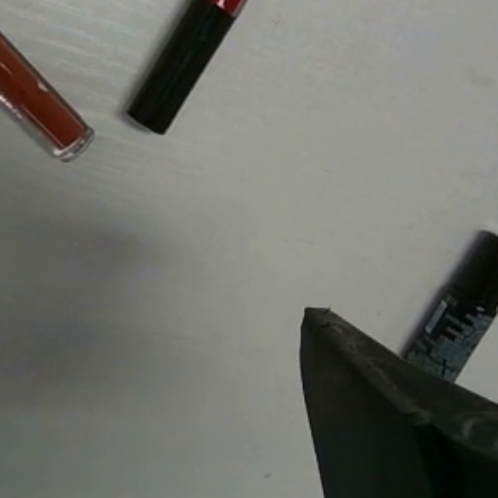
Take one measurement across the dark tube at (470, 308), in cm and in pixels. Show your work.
Physical size ≈ 2.1 cm
Edges: (441, 290), (492, 322)
Apparent size = √((492 − 441)² + (322 − 290)²) = 60 px
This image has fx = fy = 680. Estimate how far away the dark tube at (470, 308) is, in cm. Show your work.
Distance from the camera = focal length × physical size / apparent size = 680 × 2.1 / 60 = 23.8 cm
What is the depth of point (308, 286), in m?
0.24
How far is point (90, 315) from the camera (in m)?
0.23
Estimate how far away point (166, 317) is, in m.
0.23
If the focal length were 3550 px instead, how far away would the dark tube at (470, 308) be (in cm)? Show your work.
Distance from the camera = focal length × physical size / apparent size = 3550 × 2.1 / 60 = 124.2 cm
